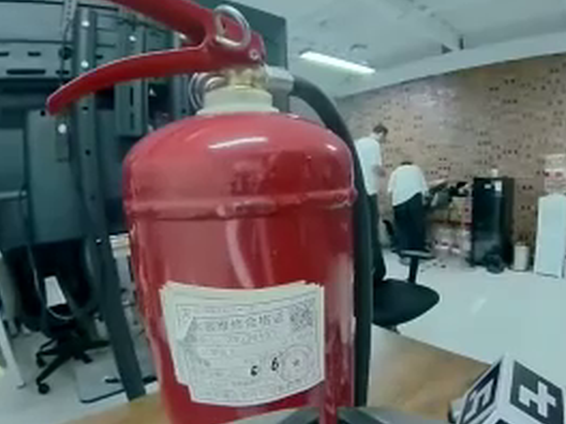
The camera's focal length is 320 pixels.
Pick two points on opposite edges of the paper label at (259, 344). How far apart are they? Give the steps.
Physical span ≈ 7.2 cm
Opposite edges: (168, 344), (322, 344)
Apparent span = 322 - 168 = 154 px
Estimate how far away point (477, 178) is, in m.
3.53
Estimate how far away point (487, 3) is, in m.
2.70
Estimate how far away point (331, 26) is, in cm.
340.5
